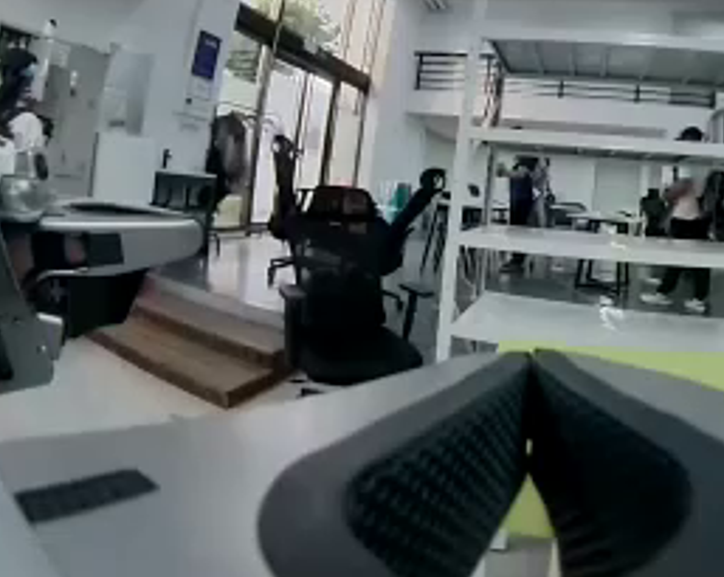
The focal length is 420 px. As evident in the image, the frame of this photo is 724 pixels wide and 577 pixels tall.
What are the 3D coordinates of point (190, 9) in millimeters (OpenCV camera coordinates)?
(-1953, -2610, 3892)

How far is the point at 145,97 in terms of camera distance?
12.489 ft

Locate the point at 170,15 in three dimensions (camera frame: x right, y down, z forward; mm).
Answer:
(-2071, -2440, 3756)

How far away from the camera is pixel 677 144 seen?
1168mm

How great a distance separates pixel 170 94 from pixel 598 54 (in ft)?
13.361

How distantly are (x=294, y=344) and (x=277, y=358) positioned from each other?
629 millimetres

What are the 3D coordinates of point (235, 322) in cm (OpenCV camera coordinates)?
(-82.9, 23.4, 304.2)

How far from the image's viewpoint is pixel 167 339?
2.870 meters

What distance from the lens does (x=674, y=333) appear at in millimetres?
1555

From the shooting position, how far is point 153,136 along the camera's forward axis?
4075mm

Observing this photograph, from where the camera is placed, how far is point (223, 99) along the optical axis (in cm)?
487.7

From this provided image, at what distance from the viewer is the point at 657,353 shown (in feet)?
3.475

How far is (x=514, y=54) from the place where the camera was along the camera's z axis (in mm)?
1649

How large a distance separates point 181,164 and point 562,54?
158.43 inches

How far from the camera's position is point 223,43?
14.392ft

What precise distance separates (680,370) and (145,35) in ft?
15.360
